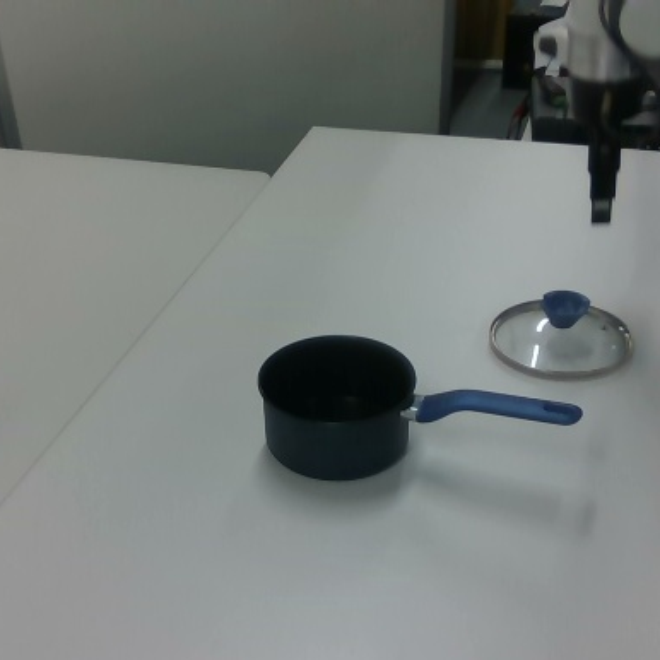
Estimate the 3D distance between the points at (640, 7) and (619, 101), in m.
0.18
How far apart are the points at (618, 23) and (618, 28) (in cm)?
0.5
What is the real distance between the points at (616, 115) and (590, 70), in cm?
6.1
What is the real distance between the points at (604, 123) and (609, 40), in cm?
9.7
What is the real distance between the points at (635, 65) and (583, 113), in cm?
7.4
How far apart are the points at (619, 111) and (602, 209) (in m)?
0.11
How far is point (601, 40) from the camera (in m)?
1.07
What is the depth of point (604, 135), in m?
1.15
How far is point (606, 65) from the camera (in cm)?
108.8
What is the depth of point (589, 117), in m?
1.14
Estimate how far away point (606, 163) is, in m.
1.13
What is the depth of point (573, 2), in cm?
108.0
